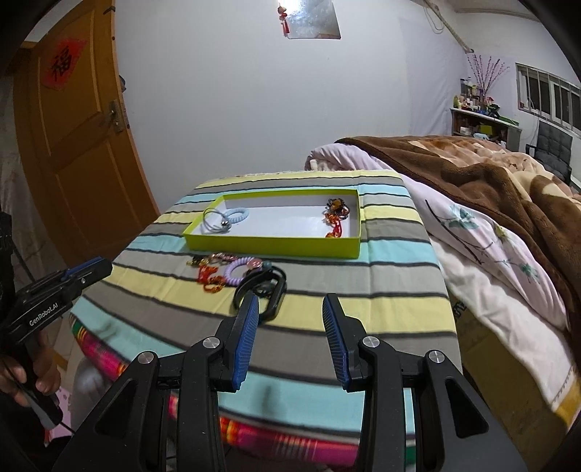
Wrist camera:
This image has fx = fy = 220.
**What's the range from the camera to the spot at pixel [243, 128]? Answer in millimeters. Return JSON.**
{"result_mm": 1287}

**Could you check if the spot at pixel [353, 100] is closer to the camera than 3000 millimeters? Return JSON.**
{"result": true}

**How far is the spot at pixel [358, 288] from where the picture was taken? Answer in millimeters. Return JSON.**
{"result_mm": 247}

